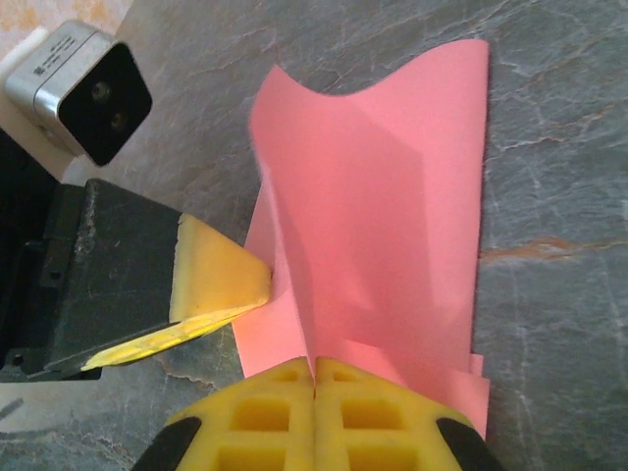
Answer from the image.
[request] Tell me how far into the scene point <472, 377> sits, measured from the camera. I need it in cm. Digits only.
[reply] 9.3
[request] Is point <112, 435> nearer to the camera than point <352, 289>, or the other way round?
[reply] point <352, 289>
[request] As seen in the photo, which lies farther from the camera: point <375, 396> or point <581, 57>?
[reply] point <581, 57>
[request] Give me the range from the camera to point <493, 138>. I need it in cm. Digits only.
[reply] 11.4
[request] Depth of point <421, 355> from the viewer (cm)? Digits only.
[reply] 10.2
